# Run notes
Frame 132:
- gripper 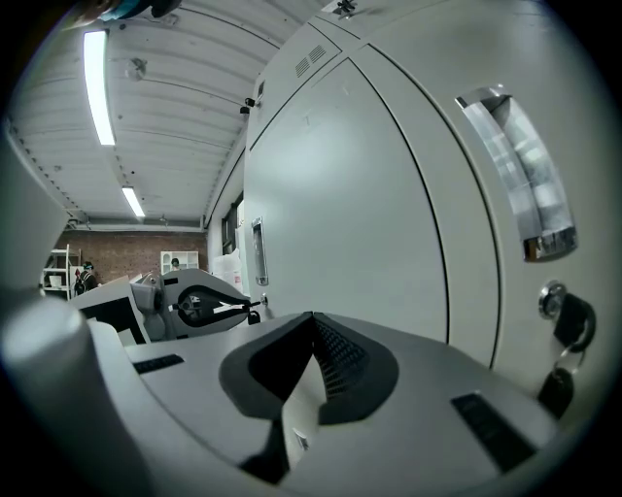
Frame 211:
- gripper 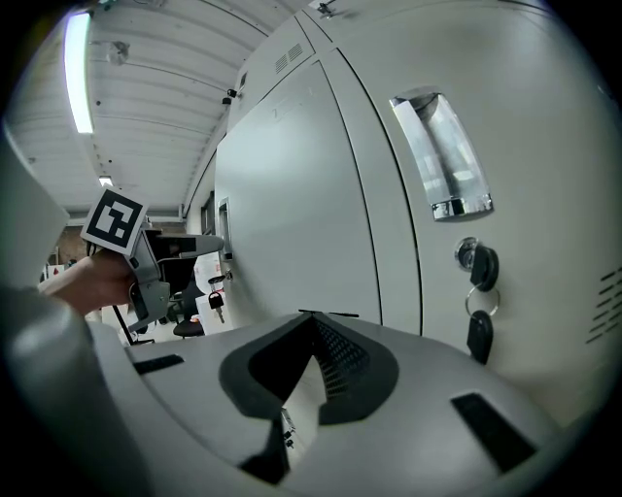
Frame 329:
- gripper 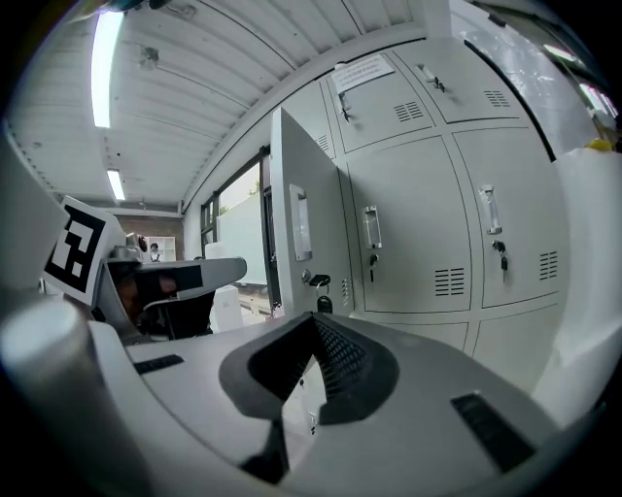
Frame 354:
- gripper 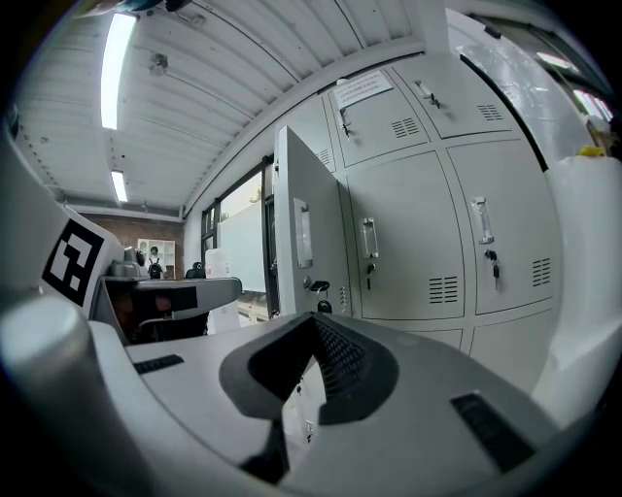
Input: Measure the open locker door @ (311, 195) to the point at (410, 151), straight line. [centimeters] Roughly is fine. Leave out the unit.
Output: 31
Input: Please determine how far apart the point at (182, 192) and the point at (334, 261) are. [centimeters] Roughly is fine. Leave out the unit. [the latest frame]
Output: 417
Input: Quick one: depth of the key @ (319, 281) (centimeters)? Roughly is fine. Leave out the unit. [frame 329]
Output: 20
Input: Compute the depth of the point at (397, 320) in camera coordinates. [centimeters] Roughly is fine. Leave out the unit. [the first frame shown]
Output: 9
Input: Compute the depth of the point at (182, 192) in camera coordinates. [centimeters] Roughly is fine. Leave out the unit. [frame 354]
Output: 269
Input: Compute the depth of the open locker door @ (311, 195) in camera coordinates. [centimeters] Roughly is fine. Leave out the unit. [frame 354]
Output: 27
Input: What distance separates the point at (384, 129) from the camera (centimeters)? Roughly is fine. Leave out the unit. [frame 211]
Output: 9
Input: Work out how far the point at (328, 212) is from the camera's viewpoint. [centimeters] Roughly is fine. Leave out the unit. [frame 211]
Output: 13
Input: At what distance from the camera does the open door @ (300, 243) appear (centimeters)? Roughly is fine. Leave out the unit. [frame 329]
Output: 20
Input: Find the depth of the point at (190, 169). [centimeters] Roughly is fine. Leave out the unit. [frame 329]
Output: 215
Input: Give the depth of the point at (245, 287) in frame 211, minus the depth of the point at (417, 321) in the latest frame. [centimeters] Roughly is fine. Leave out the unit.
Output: -8
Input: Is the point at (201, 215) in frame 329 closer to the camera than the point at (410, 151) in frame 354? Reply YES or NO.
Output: NO.
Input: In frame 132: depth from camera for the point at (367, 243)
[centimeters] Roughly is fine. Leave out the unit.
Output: 10
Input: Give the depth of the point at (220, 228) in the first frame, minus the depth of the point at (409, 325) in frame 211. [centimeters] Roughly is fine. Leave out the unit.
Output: 334
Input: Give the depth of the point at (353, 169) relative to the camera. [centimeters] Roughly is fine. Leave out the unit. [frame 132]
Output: 11
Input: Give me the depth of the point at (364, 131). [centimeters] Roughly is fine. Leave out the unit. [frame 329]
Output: 35
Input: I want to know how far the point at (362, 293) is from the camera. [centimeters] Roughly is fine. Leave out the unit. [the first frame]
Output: 11
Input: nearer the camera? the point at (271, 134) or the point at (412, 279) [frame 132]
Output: point at (412, 279)
